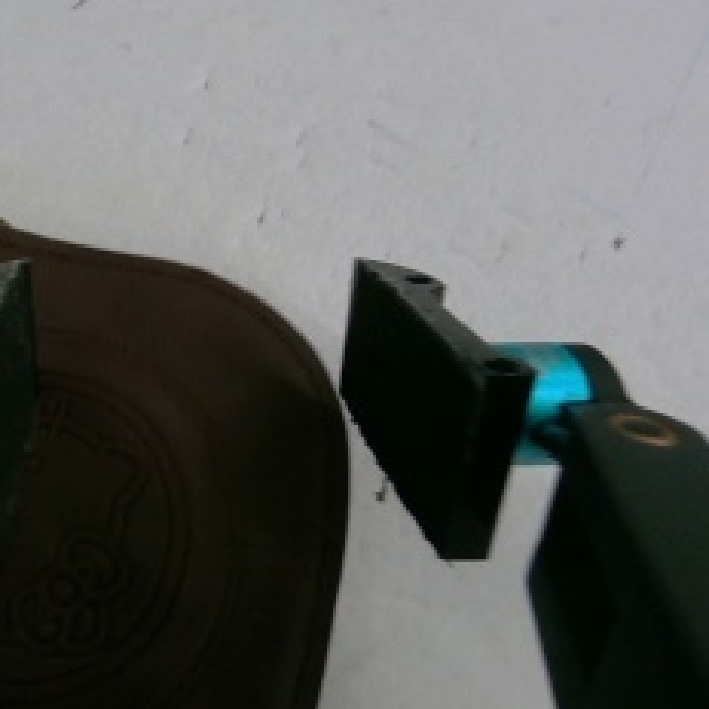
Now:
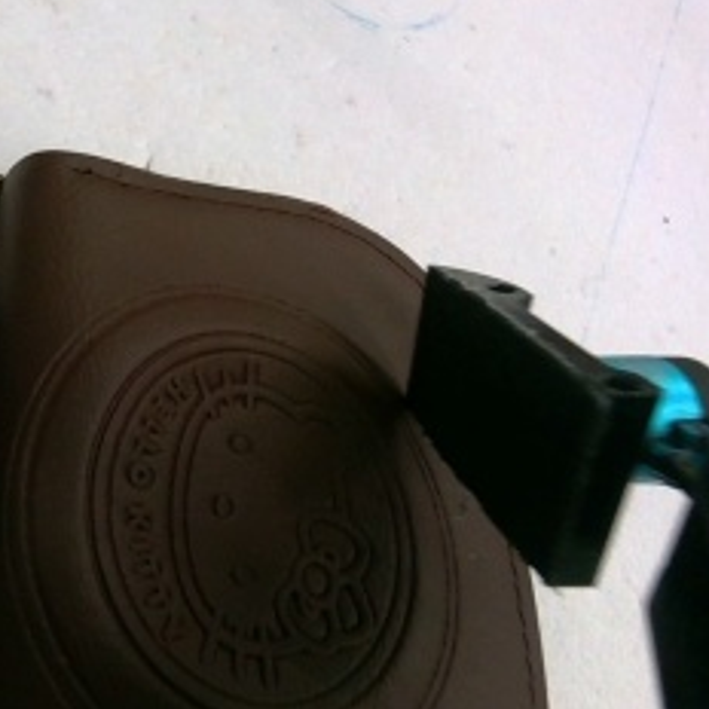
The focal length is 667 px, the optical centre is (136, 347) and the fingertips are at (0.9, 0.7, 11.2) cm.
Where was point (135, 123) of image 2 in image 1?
[195, 56]
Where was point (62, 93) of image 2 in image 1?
[137, 44]
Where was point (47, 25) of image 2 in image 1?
[123, 2]
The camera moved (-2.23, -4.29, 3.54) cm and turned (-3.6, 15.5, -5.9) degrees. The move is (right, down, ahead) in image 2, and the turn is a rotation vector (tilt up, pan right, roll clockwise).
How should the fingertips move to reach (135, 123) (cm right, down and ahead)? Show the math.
Match in image 1: (195, 56)
Lens distortion: small
Corrected for the turn = (195, 56) rotated by (3.6, -15.5, 5.9) degrees = (46, 1)
Disparity in y = 1 - 123 = -122 px
Pixels from centre = 1 - 347 = -346 px
Depth = (focal length * move down - pixels from centre * move ahead) / disparity = (667 * (-4.29) - (-346) * 3.54) / (-122) = (-2861.43 - (-1224.84)) / (-122) = -1636.59 / (-122) = 13.4 cm
Right of the camera = (x - centre x) * depth / focal length = (135 - 136) * 13.4 / 667 = 0.0 cm
Down from the camera = (y - centre y) * depth / focal length = (123 - 347) * 13.4 / 667 = -4.5 cm
Offset = (right, down, depth) - fingertips = (0.0, -4.5, 13.4) - (0.9, 0.7, 11.2) = (-0.9, -5.2, 2.2) cm
Between the fingers? no
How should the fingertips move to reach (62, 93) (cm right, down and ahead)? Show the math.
Match in image 1: (137, 44)
Lens distortion: small
Corrected for the turn = (137, 44) rotated by (3.6, -15.5, 5.9) degrees = (-14, -27)
Disparity in y = -27 - 93 = -120 px
Pixels from centre = -27 - 347 = -374 px
Depth = (focal length * move down - pixels from centre * move ahead) / disparity = (667 * (-4.29) - (-374) * 3.54) / (-120) = (-2861.43 - (-1323.96)) / (-120) = -1537.47 / (-120) = 12.8 cm
Right of the camera = (x - centre x) * depth / focal length = (62 - 136) * 12.8 / 667 = -1.4 cm
Down from the camera = (y - centre y) * depth / focal length = (93 - 347) * 12.8 / 667 = -4.9 cm
Offset = (right, down, depth) - fingertips = (-1.4, -4.9, 12.8) - (0.9, 0.7, 11.2) = (-2.3, -5.6, 1.6) cm
Between the fingers? no
